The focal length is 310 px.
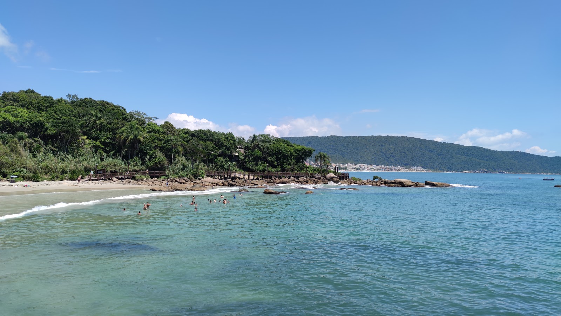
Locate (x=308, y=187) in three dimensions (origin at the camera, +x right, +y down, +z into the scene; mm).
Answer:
(6036, 6261, 66000)

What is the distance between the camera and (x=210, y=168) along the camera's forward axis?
7325 cm

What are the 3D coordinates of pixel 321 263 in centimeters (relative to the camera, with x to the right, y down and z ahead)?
(192, 490, 1439)

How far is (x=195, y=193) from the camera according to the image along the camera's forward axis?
1871 inches

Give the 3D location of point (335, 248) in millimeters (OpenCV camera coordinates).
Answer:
(2995, 4979, 16953)

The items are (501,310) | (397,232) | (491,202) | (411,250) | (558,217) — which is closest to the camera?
(501,310)

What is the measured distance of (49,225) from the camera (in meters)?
20.6

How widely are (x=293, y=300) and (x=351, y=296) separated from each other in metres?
2.08

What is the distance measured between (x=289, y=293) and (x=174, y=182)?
2048 inches

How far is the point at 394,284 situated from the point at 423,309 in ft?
6.30

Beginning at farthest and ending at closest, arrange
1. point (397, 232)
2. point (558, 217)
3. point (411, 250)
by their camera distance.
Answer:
point (558, 217), point (397, 232), point (411, 250)

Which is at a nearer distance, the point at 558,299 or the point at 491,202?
the point at 558,299

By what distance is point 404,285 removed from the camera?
1182 centimetres

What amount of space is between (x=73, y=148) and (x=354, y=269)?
196 feet

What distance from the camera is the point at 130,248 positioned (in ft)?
51.8

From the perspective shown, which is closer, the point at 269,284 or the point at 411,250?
the point at 269,284

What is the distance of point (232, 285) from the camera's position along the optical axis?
1149 centimetres

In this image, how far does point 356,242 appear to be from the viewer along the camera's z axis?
18312 millimetres

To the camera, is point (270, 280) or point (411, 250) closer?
point (270, 280)

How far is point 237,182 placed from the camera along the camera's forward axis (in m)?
63.9

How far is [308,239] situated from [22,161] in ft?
152

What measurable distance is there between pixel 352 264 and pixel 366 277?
1700 mm

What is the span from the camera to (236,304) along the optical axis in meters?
9.87
